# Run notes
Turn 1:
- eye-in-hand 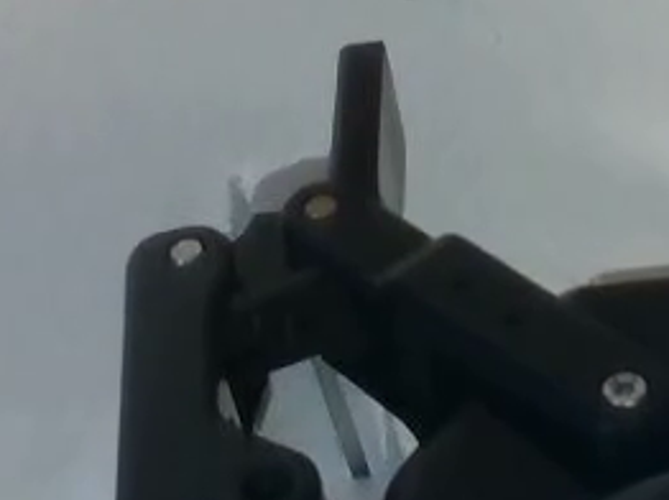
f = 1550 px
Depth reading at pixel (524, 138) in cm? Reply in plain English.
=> It's 56.8 cm away.
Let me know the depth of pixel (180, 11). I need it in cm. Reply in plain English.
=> About 54.2 cm.
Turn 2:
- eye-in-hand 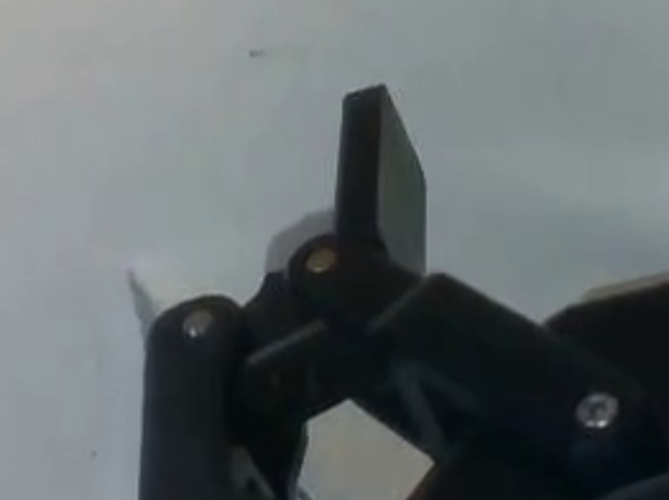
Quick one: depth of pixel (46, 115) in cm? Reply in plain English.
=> 51.9 cm from the camera.
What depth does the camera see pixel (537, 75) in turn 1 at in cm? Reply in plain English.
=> Looks like 55.0 cm.
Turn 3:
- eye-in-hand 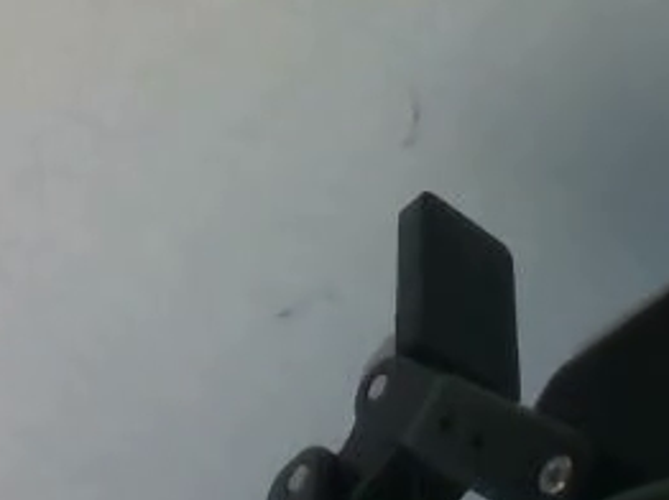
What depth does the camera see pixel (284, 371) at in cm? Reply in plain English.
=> Approximately 43.1 cm.
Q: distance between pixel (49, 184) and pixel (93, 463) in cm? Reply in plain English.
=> It comes to 10.8 cm.
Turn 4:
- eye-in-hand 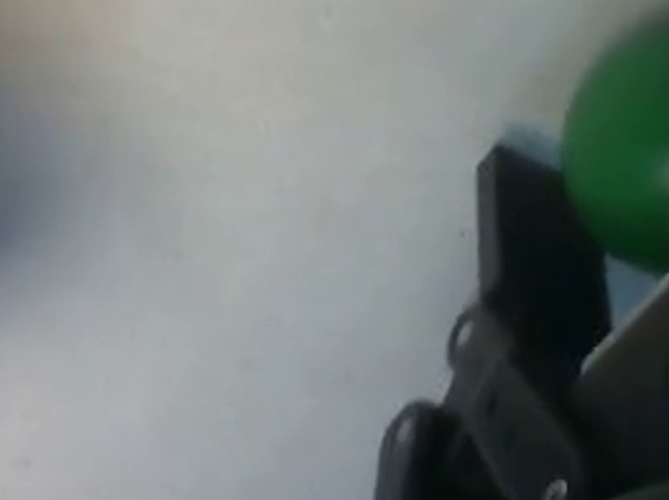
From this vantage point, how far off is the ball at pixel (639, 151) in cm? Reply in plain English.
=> Depth: 24.3 cm.
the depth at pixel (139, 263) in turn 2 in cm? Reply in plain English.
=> 55.3 cm or so.
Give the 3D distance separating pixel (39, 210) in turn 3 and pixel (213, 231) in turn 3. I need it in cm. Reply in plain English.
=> Estimated: 4.3 cm.
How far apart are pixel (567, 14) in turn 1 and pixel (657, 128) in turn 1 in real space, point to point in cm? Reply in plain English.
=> They're about 6.0 cm apart.
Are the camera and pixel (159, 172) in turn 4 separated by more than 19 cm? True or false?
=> True
